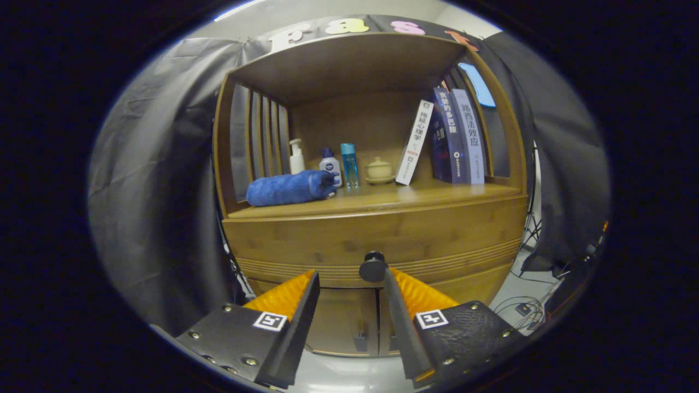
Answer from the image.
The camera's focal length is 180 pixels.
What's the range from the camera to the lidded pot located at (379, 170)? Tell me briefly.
The lidded pot located at (379, 170) sits about 0.472 metres away.
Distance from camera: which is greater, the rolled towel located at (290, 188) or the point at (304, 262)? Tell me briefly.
the rolled towel located at (290, 188)
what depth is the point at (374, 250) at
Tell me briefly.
Somewhere near 0.247 metres.
